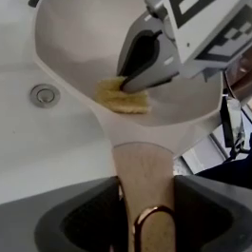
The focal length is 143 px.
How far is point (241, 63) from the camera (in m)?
0.398
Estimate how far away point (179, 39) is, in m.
0.098
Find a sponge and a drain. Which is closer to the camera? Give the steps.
Sponge: pixel (119, 99), depth ≈ 20.2 cm
Drain: pixel (42, 92), depth ≈ 27.1 cm
Depths: 20.2 < 27.1
Answer: sponge
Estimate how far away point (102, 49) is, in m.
0.262
